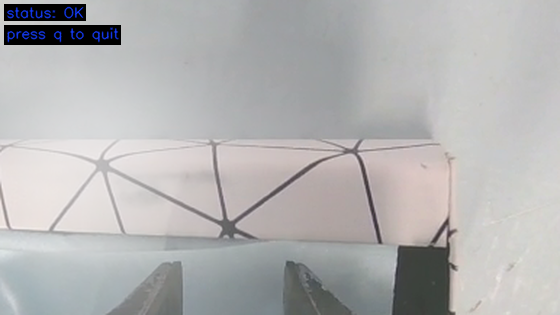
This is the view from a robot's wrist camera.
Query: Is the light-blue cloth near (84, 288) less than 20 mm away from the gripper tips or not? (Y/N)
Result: N
